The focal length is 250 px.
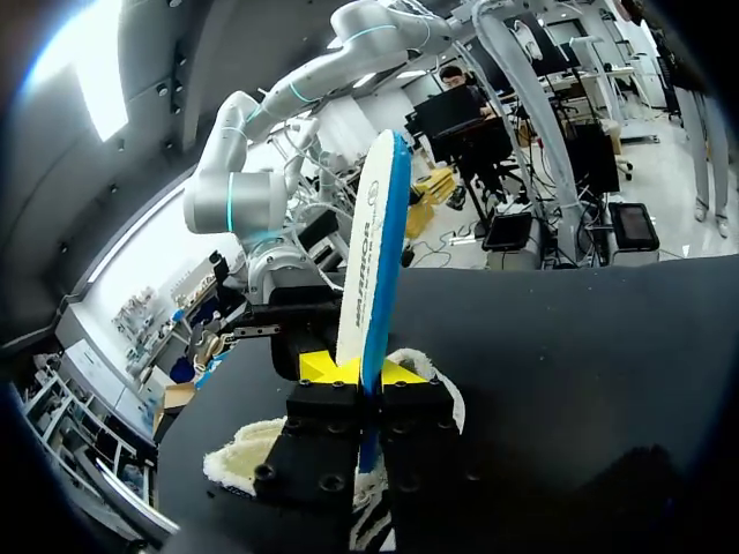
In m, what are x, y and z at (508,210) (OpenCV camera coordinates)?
(0.676, -0.297, 1.048)

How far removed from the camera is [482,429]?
129mm

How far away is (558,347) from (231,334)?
1306 mm

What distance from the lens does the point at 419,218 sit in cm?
227.4

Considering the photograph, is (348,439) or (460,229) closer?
(348,439)

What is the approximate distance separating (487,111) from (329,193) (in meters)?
1.312

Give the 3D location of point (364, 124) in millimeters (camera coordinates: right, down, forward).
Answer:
(-197, -3863, 5611)

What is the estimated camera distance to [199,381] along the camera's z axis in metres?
0.922

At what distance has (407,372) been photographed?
96 millimetres

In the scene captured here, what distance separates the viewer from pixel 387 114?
223.79 inches

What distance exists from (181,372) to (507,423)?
434.1 centimetres

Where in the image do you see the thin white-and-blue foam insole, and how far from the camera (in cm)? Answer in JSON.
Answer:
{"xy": [373, 232], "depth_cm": 9.5}

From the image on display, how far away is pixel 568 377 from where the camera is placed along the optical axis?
0.115 metres

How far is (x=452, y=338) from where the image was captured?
0.692ft

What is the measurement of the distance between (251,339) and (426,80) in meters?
6.909

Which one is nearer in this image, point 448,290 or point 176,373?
point 448,290

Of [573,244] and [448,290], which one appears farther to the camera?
[573,244]

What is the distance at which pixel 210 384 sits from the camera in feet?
1.401

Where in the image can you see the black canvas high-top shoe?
[247, 456]
